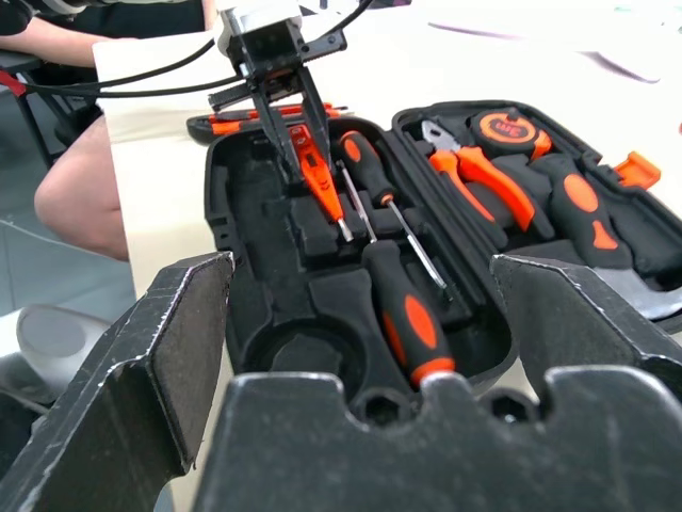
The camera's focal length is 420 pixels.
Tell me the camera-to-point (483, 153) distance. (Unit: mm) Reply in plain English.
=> It's 342 mm away.
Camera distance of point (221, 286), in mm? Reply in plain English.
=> About 92 mm.
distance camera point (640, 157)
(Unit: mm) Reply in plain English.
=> Around 320 mm.
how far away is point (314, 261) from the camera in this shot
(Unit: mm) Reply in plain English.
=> Maybe 255 mm.
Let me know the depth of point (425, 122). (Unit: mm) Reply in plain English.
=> Depth: 356 mm.
